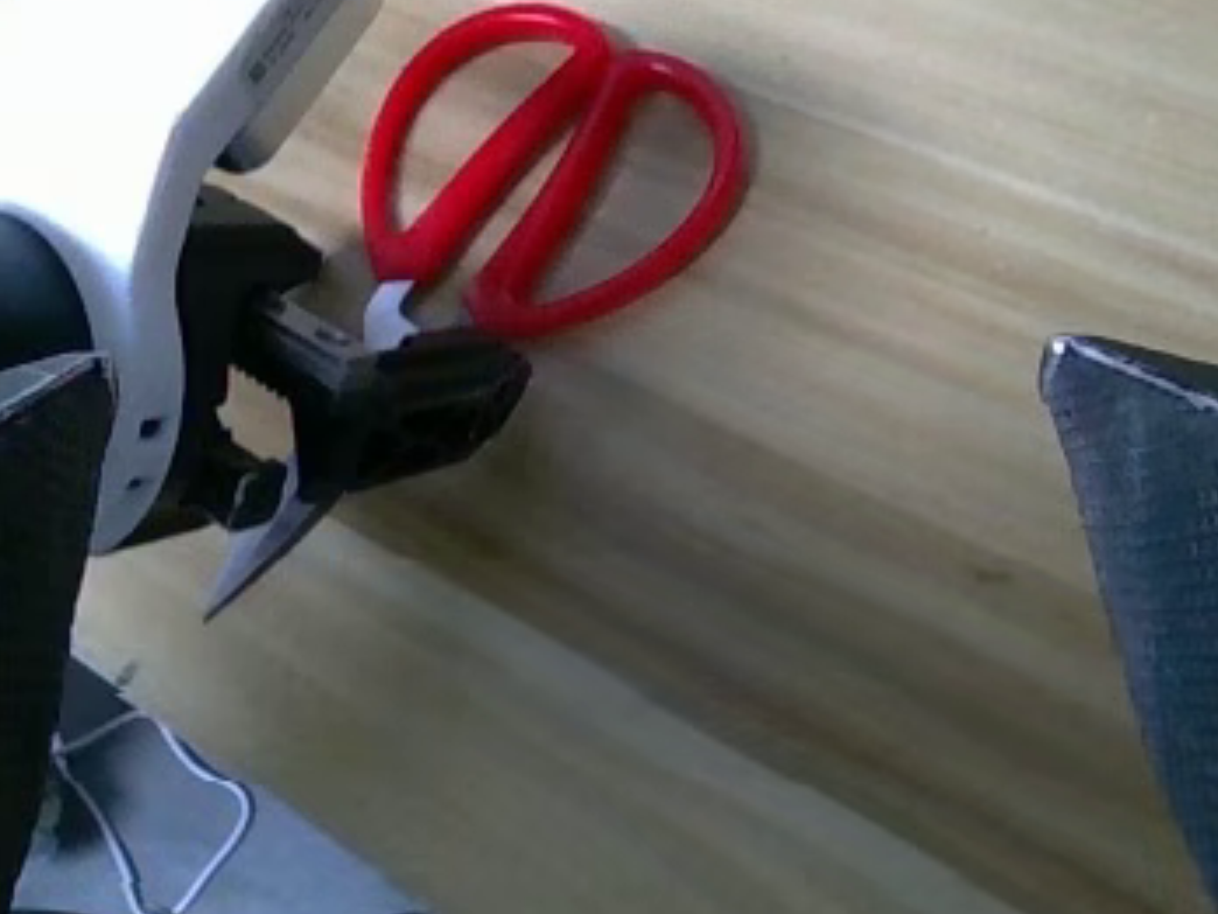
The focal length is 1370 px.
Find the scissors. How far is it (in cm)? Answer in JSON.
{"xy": [589, 96], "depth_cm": 33.1}
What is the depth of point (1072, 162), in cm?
30.0
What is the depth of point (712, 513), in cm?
27.5
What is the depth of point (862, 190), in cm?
30.7
